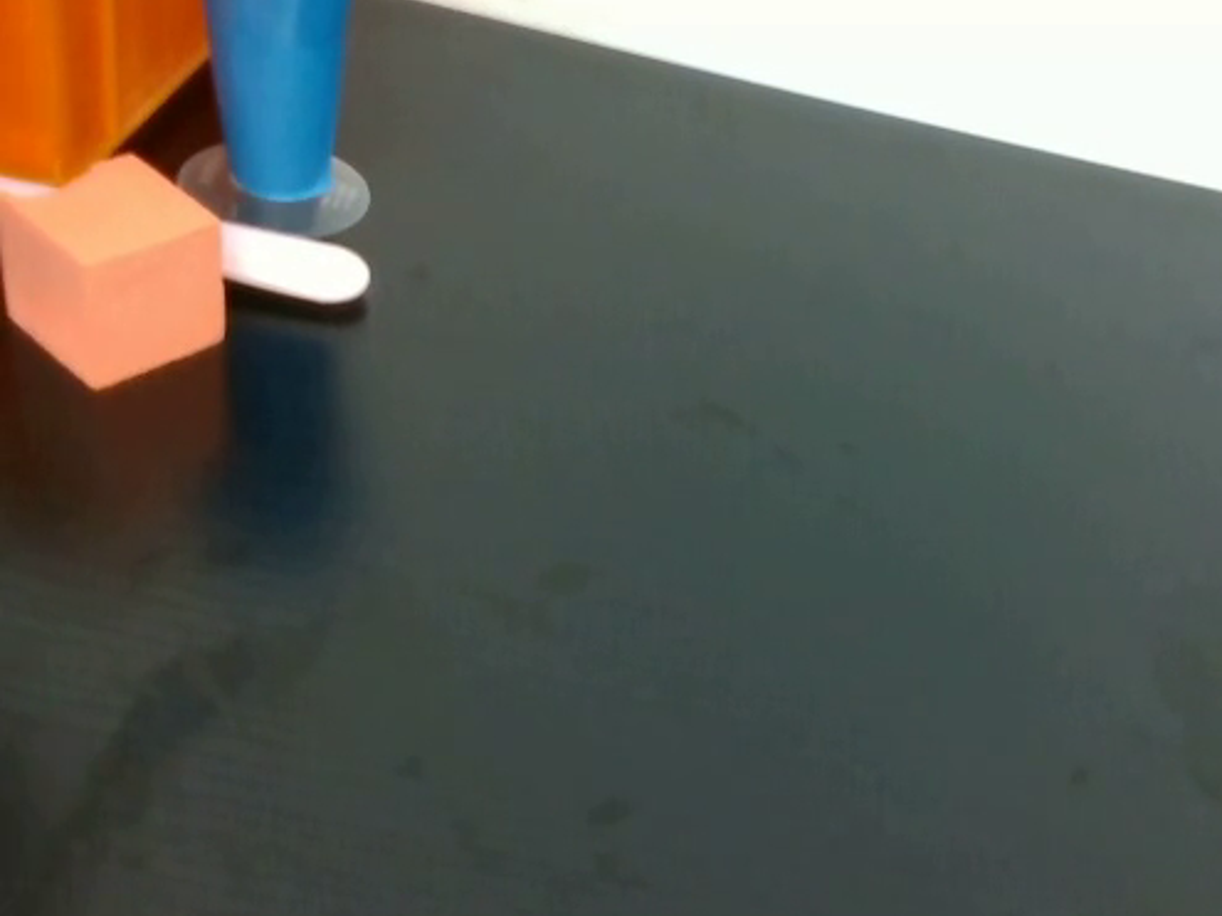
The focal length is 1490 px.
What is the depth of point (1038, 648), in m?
0.39
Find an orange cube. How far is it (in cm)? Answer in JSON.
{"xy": [112, 258], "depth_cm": 36.1}
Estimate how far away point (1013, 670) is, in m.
0.38
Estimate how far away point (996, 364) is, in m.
0.48
